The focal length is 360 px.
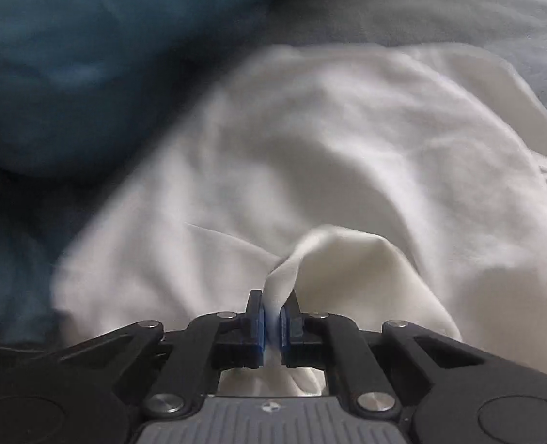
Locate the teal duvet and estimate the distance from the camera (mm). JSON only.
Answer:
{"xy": [56, 1], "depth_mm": 183}

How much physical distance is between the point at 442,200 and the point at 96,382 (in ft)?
0.586

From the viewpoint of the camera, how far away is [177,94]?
0.298m

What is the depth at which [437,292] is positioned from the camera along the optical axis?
15.4 centimetres

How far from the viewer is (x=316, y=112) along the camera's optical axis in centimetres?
22.9

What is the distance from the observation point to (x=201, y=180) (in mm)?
250

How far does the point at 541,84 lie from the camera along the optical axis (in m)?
0.214

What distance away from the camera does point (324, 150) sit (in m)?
0.211

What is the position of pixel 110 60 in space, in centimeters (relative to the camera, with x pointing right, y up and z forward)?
(-11.6, 11.5, 22.3)

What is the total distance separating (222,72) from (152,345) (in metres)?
0.273

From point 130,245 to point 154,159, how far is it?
0.081 metres

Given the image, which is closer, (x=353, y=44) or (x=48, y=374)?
(x=48, y=374)

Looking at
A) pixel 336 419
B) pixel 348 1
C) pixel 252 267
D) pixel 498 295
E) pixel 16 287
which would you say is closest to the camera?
pixel 336 419

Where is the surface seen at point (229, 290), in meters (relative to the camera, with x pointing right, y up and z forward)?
(-0.022, -0.035, 0.183)

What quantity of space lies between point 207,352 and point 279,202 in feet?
0.492

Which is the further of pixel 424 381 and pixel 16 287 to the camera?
pixel 16 287

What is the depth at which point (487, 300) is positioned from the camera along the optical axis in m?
0.139

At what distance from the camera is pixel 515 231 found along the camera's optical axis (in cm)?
15.4
